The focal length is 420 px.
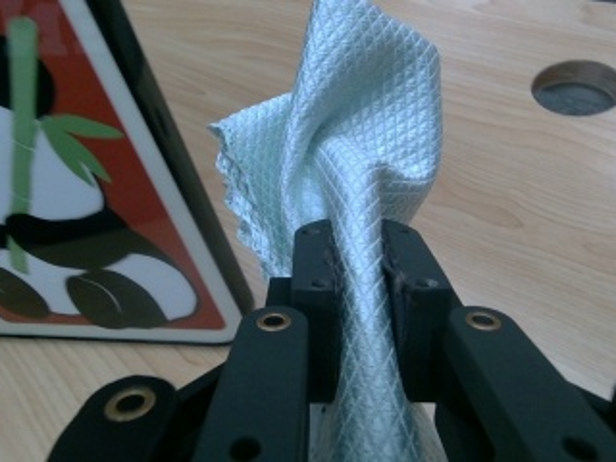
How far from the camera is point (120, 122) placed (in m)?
0.141

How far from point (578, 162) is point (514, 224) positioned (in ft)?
0.170

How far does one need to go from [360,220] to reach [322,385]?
0.035 meters

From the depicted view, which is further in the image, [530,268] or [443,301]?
[530,268]

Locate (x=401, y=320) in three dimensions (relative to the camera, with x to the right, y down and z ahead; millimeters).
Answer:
(17, 17, 77)

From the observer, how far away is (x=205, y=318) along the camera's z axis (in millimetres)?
203

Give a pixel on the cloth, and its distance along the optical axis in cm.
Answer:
(364, 145), 10.9 cm

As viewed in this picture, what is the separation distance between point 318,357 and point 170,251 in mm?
116

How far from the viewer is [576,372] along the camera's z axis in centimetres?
16.9

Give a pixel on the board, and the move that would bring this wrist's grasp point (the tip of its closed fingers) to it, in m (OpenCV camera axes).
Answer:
[35,214], offset (-0.127, -0.013, 0.067)

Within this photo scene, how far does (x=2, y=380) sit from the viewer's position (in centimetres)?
24.7

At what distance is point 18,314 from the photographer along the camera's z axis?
234mm

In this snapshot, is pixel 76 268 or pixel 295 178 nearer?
pixel 295 178

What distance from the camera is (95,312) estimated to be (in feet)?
0.717

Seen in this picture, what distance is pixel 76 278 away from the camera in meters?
0.202

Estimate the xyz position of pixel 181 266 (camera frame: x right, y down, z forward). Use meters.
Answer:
(-0.054, 0.015, 0.181)

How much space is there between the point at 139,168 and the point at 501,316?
0.130 m

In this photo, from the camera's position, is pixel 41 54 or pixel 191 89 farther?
pixel 191 89

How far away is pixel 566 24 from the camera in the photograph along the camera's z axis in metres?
0.278
